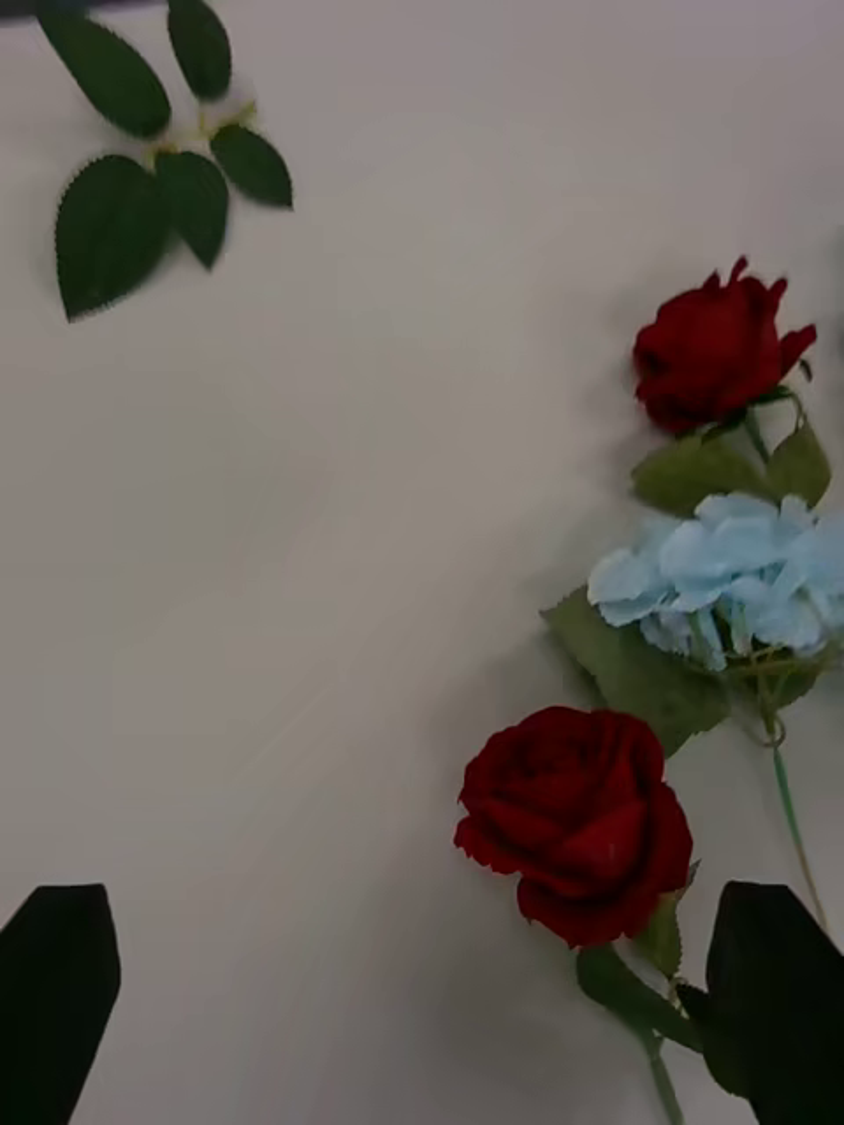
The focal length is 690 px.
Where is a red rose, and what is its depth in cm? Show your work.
Position in the image: (582, 818)
Endpoints: (499, 734), (660, 894)
Size in pixels = sqrt((660 - 499)^2 + (894 - 734)^2) = 227 px
Physical size: about 8.2 cm
Depth = focal length * physical size / size in pixels = 690 * 8.2 / 227 = 24.9 cm
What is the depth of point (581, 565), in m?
0.34
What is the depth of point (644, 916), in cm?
24.4
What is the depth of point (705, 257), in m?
0.41
